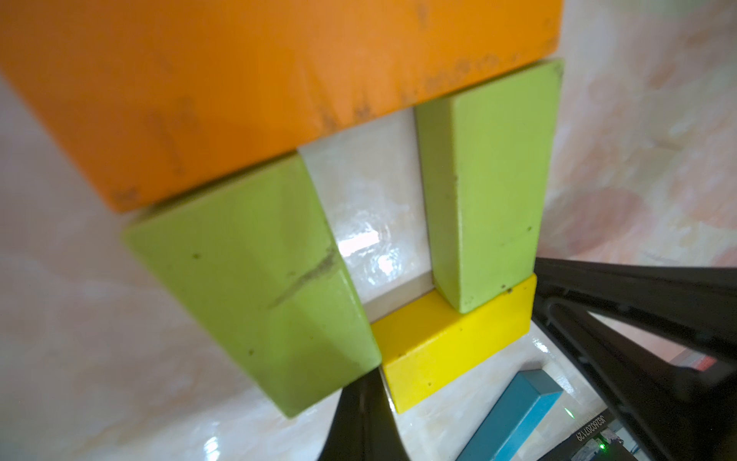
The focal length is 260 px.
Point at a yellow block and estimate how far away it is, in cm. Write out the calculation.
Location: (433, 341)
Edges: (384, 370), (536, 285)
Span in the image = sqrt((536 - 384)^2 + (370 - 285)^2) = 174 px
True span ≈ 5.7 cm
Depth = focal length * true span / span in the image = 260 * 5.7 / 174 = 8.5 cm
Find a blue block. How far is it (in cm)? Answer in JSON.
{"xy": [523, 405], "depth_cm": 14.7}
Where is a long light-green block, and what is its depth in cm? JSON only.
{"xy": [487, 128], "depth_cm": 5.4}
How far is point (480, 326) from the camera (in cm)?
8.5
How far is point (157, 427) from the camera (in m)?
0.072
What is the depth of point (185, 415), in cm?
7.4
